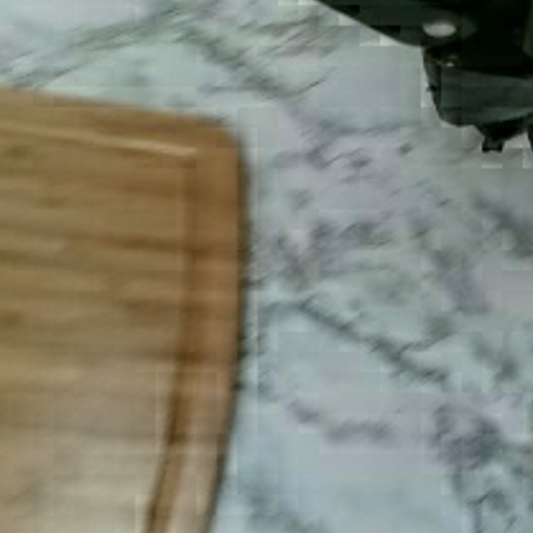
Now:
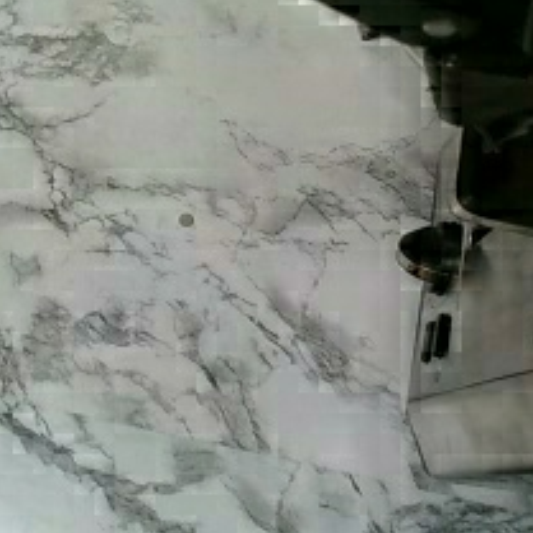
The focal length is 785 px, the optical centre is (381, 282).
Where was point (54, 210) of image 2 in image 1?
[312, 153]
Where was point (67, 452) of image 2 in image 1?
[349, 328]
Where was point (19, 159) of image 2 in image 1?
[282, 119]
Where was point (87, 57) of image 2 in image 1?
[315, 35]
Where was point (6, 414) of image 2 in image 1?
[304, 305]
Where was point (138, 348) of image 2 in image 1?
[387, 247]
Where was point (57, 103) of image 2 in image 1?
[300, 73]
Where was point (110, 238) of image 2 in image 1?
[355, 169]
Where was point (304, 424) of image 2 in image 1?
[513, 291]
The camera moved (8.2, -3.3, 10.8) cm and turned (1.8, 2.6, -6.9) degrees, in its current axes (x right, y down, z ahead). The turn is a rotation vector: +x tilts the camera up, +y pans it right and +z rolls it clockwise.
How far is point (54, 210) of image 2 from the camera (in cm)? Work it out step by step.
Same point in image 1: (312, 153)
Lens distortion: small
With the camera's turn undone = (312, 153) rotated by (-1.8, -2.6, 6.9) degrees = (291, 168)
Disparity in x = 291 − 54 = 237 px
Pixels from centre = 291 − 381 = -90 px
Depth = (focal length × move right − pixels from centre × move ahead) ÷ disparity = (785 × 8.2 − (-90) × 10.8) ÷ 237 = (6437 − (-972)) ÷ 237 = 7409 ÷ 237 = 31.3 cm
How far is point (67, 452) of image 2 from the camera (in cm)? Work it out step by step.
Same point in image 1: (349, 328)
Lens distortion: small
With the camera's turn undone = (349, 328) rotated by (-1.8, -2.6, 6.9) degrees = (306, 347)
Disparity in x = 306 − 67 = 239 px
Pixels from centre = 306 − 381 = -75 px
Depth = (focal length × move right − pixels from centre × move ahead) ÷ disparity = (785 × 8.2 − (-75) × 10.8) ÷ 239 = (6437 − (-810)) ÷ 239 = 7247 ÷ 239 = 30.3 cm
